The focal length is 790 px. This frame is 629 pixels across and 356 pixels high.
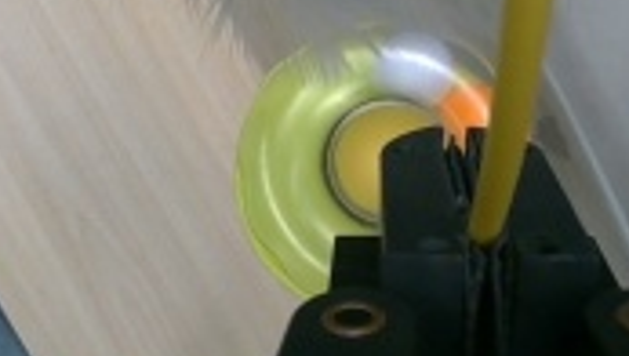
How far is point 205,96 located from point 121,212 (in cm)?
8.3

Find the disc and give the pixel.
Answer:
(296, 161)

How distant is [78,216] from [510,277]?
1.370ft

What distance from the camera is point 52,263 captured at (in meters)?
0.47

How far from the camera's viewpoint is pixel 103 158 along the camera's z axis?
1.538ft

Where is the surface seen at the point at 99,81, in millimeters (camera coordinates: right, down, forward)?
(-123, -56, 467)

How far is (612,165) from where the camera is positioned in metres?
0.47

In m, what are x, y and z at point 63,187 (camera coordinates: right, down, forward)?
(-0.143, 0.005, 0.469)

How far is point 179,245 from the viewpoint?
471 millimetres

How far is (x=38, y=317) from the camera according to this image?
47.2cm

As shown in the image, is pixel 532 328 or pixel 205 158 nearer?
pixel 532 328

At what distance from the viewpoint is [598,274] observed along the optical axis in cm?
7.9

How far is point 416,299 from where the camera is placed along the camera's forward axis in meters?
0.08

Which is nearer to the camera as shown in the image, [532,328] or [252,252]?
[532,328]

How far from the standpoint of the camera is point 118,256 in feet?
1.54

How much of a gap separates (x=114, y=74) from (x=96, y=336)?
15.1 centimetres

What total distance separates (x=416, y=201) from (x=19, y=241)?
417mm
